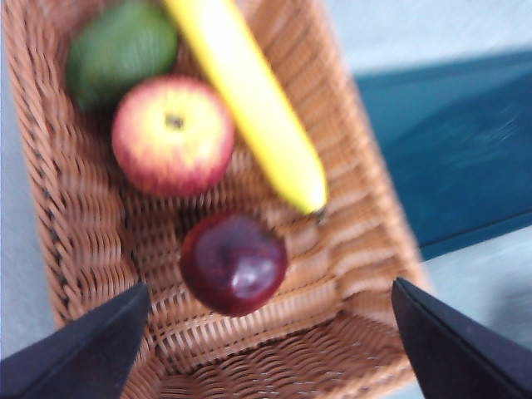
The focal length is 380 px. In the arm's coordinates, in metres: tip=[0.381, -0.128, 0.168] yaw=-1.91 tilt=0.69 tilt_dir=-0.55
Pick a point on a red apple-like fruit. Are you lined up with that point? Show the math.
Red apple-like fruit: at (172, 125)
Spot straight below the gripper: (248, 302)
Offset right in the picture ≈ -0.043 m
Offset up in the picture ≈ 0.089 m
Picture right, in the arm's axes = (cos(yaw), sin(yaw)) = (cos(-1.91), sin(-1.91)) = (-0.333, -0.943)
Picture up, in the arm's axes = (-sin(yaw), cos(yaw)) = (0.943, -0.333)
Move = offset right × picture right + offset up × picture up = -0.043 × (-0.333, -0.943) + 0.089 × (0.943, -0.333) = (0.098, 0.011) m
New position = tip + move = (0.381, -0.128) + (0.098, 0.011) = (0.479, -0.117) m
Distance to move = √(0.098² + 0.011²) = 0.099 m
Lined up (within 0.02 m)? 0.099 ≥ 0.02, so no
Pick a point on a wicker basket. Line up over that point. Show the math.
Wicker basket: at (322, 340)
Spot straight below the gripper: (248, 302)
Offset right in the picture ≈ 0.053 m
Offset up in the picture ≈ -0.022 m
Picture right, in the arm's axes = (cos(yaw), sin(yaw)) = (cos(-1.91), sin(-1.91)) = (-0.333, -0.943)
Picture up, in the arm's axes = (-sin(yaw), cos(yaw)) = (0.943, -0.333)
Move = offset right × picture right + offset up × picture up = 0.053 × (-0.333, -0.943) + (-0.022) × (0.943, -0.333) = (-0.038, -0.043) m
New position = tip + move = (0.381, -0.128) + (-0.038, -0.043) = (0.343, -0.171) m
Distance to move = √((-0.038)² + (-0.043)²) = 0.057 m
Already lined up (within 0.02 m)? 0.057 ≥ 0.02, so no
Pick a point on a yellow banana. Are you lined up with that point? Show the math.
Yellow banana: at (214, 29)
Spot straight below the gripper: (248, 302)
Offset right in the picture ≈ -0.023 m
Offset up in the picture ≈ 0.159 m
Picture right, in the arm's axes = (cos(yaw), sin(yaw)) = (cos(-1.91), sin(-1.91)) = (-0.333, -0.943)
Picture up, in the arm's axes = (-sin(yaw), cos(yaw)) = (0.943, -0.333)
Move = offset right × picture right + offset up × picture up = -0.023 × (-0.333, -0.943) + 0.159 × (0.943, -0.333) = (0.158, -0.031) m
New position = tip + move = (0.381, -0.128) + (0.158, -0.031) = (0.539, -0.159) m
Distance to move = √(0.158² + (-0.031)²) = 0.161 m
Lined up (within 0.02 m)? 0.161 ≥ 0.02, so no
